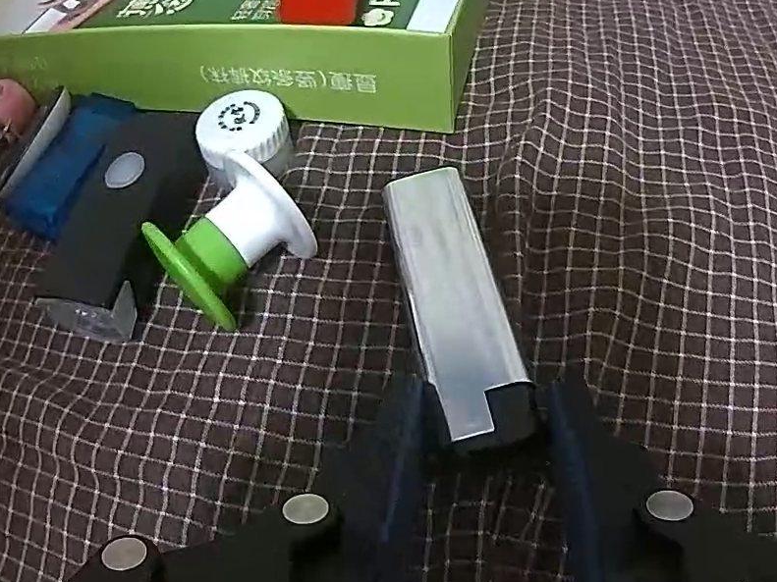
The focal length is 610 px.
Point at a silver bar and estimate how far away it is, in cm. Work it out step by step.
Position in the image: (455, 290)
Edges: (411, 322), (502, 300)
Apparent size = √((502 - 411)² + (322 - 300)²) = 94 px
Physical size ≈ 1.9 cm
Distance from the camera = focal length · physical size / apparent size = 610 · 1.9 / 94 = 12.3 cm
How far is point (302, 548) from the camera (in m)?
0.069
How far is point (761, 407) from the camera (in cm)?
12.6
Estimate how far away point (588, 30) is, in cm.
21.6
